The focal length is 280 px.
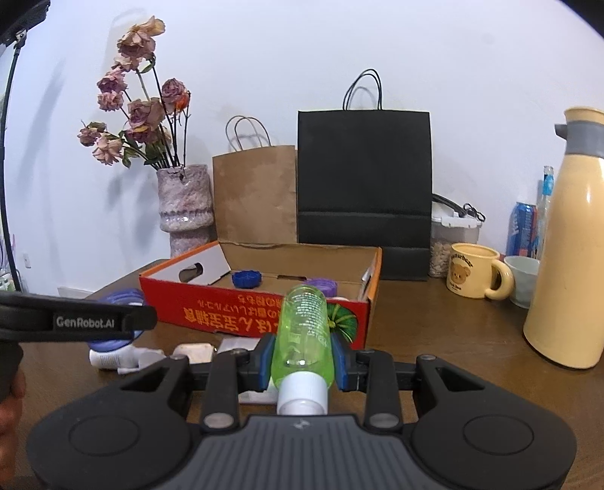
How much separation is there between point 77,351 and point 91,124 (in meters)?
0.60

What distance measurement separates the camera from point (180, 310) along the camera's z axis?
0.36 meters

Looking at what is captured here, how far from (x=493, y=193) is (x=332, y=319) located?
54.4 centimetres

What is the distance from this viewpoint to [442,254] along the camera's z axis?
0.51 m

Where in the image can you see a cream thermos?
[570, 245]

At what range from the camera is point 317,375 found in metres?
0.11

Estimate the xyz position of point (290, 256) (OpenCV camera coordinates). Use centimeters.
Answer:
(-2.3, -3.1, 53.6)

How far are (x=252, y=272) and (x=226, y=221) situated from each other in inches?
6.96

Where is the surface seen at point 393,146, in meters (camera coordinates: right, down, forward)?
(0.167, -0.232, 0.457)

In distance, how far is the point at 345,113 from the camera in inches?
18.18

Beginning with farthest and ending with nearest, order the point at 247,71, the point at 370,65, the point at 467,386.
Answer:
the point at 247,71 > the point at 370,65 > the point at 467,386

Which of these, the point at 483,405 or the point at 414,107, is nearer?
the point at 483,405

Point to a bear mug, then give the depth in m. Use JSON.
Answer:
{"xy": [476, 271], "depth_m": 0.411}

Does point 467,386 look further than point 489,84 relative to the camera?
No

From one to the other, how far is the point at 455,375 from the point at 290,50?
0.72 m

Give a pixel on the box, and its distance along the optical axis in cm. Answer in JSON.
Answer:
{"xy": [227, 307], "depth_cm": 33.0}

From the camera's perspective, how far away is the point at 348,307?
0.926 feet

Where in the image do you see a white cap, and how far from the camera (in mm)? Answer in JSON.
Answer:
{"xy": [302, 394], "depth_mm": 96}

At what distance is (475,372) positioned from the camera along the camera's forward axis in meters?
0.25

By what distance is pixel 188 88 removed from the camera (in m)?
0.59

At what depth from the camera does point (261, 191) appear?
0.58 meters
